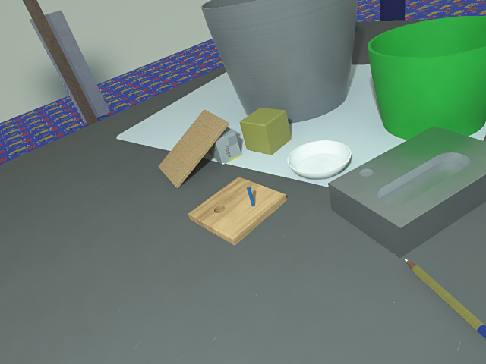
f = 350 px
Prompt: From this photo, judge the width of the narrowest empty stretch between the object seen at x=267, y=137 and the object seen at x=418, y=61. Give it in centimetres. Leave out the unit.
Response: 12

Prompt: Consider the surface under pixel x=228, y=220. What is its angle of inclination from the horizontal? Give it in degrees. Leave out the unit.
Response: 0

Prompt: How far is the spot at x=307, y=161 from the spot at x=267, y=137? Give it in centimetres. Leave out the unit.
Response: 7

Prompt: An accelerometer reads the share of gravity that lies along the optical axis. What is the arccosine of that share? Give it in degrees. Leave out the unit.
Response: 57

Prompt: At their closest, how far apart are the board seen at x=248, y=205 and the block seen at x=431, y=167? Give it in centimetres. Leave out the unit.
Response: 5

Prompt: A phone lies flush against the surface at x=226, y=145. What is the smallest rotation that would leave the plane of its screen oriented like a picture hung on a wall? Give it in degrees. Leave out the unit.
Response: 0

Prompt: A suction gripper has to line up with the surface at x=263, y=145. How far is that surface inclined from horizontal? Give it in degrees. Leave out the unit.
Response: 90

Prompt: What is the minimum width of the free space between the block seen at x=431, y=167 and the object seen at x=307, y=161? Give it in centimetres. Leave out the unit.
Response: 3

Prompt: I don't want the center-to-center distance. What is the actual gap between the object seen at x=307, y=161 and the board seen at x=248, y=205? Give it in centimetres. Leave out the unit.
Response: 3

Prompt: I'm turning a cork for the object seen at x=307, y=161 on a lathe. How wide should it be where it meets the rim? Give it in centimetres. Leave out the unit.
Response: 7

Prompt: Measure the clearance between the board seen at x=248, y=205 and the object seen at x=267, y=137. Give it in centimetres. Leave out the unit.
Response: 7

